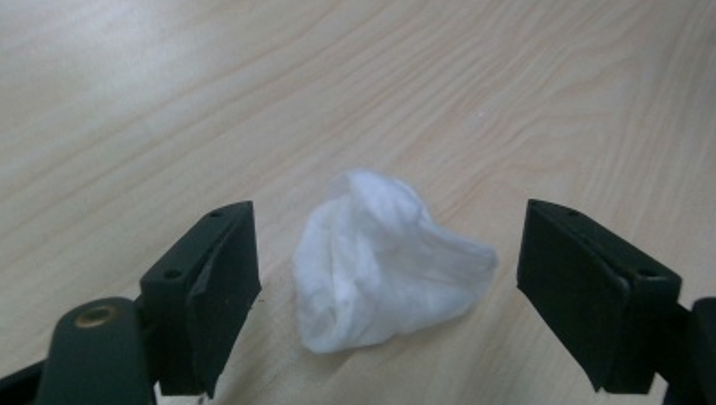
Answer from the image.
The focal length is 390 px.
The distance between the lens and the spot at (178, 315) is 6 cm.
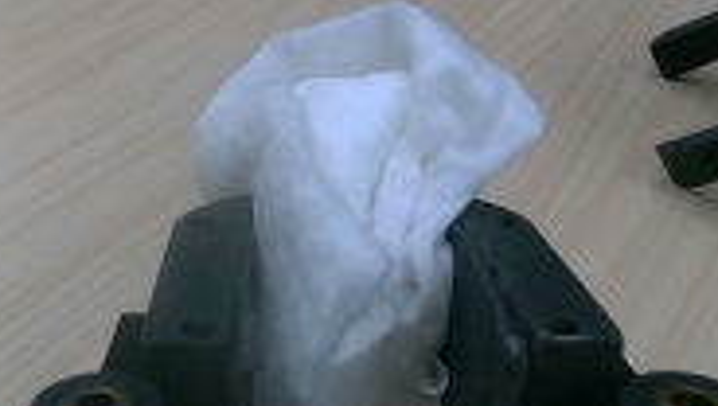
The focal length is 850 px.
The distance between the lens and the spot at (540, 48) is 45 cm.
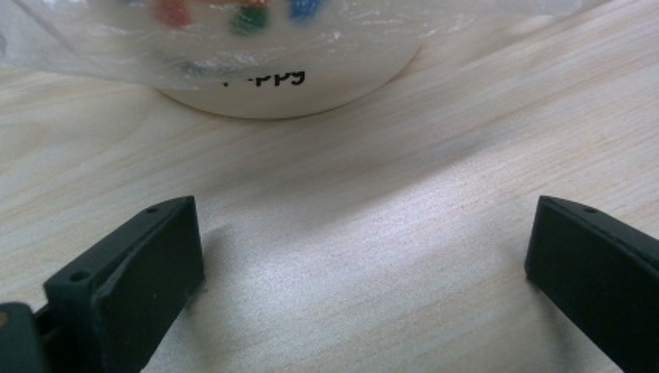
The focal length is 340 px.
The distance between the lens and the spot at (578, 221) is 7 cm.
